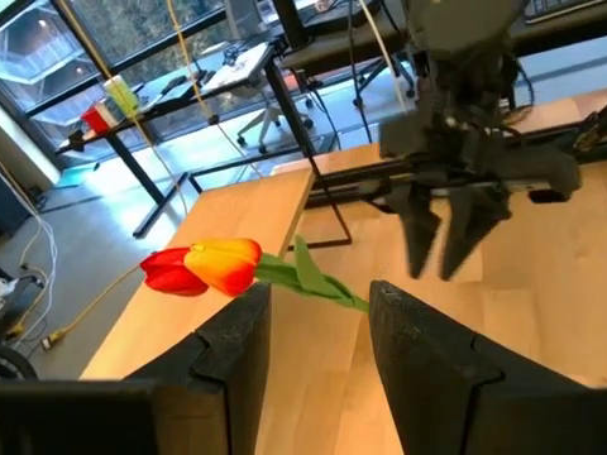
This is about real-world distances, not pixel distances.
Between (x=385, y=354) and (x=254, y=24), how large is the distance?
3.21 meters

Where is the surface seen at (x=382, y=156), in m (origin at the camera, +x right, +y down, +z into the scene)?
(0.069, -0.063, 0.370)

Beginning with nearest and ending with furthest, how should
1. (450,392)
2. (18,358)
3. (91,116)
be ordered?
(450,392) < (18,358) < (91,116)

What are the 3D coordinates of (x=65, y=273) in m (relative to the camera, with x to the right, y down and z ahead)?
(-1.998, 0.387, 3.265)

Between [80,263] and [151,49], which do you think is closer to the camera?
[80,263]

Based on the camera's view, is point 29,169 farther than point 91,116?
Yes

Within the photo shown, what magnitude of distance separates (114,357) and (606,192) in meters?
0.60

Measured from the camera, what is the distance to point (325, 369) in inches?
19.34

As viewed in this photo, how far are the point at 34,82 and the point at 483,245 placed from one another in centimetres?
546.0

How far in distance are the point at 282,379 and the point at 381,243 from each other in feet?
0.80

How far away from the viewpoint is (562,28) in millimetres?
754

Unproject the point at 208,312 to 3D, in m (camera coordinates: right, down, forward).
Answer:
(-0.101, 0.090, 0.422)

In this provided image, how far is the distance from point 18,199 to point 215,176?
2792 millimetres

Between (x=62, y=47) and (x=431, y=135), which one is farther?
(x=62, y=47)

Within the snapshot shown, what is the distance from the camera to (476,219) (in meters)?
0.35

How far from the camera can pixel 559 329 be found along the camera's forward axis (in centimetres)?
41.9

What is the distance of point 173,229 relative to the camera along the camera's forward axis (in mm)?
3072

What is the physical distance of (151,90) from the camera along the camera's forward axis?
103.90 inches

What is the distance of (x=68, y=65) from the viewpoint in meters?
4.33

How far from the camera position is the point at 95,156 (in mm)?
5046

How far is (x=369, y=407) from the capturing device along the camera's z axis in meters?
0.43

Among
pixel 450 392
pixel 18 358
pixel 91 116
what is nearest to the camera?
pixel 450 392

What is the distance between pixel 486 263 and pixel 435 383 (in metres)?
0.48
